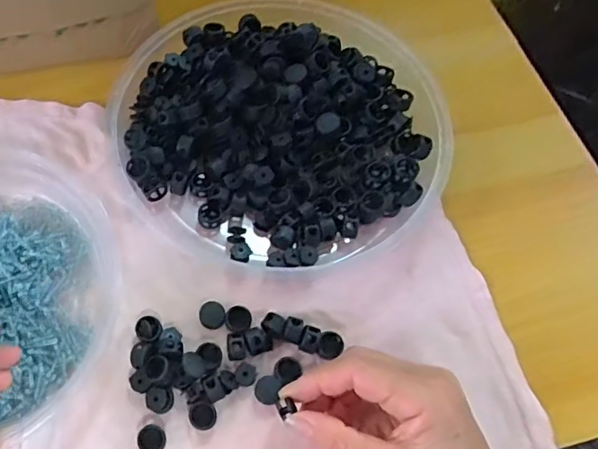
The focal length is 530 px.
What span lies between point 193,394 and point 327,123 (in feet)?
0.684

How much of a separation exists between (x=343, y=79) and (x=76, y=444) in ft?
1.019

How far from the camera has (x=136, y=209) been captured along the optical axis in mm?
369

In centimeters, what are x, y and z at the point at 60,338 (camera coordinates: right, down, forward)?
(-14.9, 7.2, 31.1)

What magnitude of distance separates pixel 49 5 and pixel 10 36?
46 mm

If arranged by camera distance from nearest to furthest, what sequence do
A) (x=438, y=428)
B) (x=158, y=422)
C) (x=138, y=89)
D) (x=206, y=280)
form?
(x=438, y=428) → (x=158, y=422) → (x=206, y=280) → (x=138, y=89)

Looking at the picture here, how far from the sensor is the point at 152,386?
311mm

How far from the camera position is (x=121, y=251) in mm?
353

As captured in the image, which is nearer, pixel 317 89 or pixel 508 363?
pixel 508 363

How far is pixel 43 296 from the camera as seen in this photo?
0.319 meters

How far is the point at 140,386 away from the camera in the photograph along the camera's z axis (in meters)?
0.312

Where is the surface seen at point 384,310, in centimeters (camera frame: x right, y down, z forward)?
(5.5, 5.9, 37.2)

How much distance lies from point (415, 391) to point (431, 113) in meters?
0.206

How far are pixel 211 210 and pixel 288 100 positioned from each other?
9.5 centimetres

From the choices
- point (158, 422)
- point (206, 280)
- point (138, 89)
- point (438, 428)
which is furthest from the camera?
point (138, 89)

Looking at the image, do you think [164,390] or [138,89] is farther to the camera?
[138,89]

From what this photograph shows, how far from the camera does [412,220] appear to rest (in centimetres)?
38.7

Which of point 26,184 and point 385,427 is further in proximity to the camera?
point 26,184

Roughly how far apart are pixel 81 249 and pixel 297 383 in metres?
0.167

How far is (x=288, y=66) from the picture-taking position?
41.0 cm

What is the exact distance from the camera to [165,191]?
1.224 feet

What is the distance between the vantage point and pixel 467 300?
37.6 cm

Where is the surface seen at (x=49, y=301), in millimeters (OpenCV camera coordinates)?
(-160, 50, 320)
